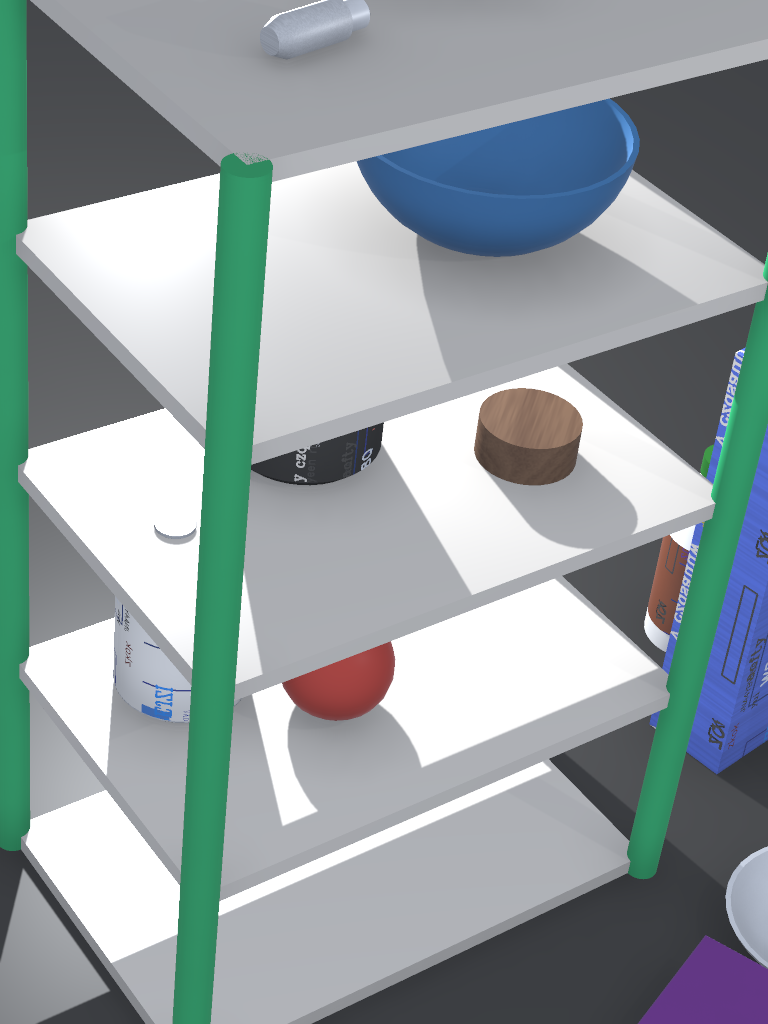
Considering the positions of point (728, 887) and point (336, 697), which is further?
point (728, 887)

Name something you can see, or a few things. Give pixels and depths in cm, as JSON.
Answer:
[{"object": "coin", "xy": [175, 524], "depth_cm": 108.6}, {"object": "cylinder", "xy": [528, 436], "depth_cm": 113.6}]

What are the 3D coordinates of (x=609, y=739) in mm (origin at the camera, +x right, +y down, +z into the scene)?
(145, 146, 1409)

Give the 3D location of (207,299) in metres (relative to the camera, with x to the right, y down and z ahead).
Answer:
(-0.081, -0.097, 1.003)

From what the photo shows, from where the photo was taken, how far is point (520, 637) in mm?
1255

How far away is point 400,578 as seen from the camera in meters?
1.072

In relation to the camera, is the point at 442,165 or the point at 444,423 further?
the point at 444,423

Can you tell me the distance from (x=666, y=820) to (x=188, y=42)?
1.933ft

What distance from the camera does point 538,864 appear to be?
130.2cm

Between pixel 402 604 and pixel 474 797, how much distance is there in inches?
12.43

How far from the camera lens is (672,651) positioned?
1379 mm

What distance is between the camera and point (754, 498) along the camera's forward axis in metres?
1.277

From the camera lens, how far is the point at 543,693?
48.00 inches

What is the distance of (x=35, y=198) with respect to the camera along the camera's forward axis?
187.2 cm

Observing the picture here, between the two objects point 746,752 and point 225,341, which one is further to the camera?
point 746,752

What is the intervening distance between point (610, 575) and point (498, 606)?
282 mm

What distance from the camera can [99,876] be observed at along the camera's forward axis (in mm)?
1262

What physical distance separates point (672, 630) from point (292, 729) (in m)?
0.304
